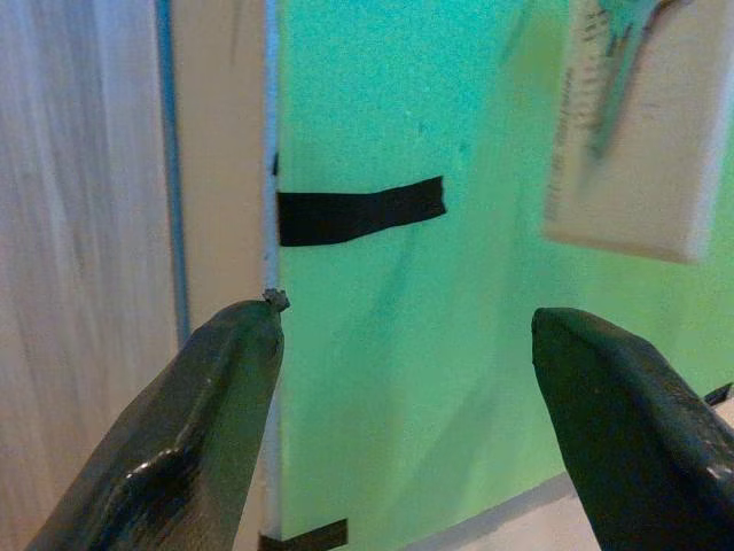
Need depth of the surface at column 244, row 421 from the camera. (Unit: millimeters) about 76mm
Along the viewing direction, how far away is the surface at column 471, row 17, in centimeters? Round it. about 15cm
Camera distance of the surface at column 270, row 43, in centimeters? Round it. about 12cm
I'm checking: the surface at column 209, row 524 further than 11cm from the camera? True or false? false
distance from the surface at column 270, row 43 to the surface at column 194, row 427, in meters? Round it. about 0.10m
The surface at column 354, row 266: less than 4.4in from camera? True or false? false
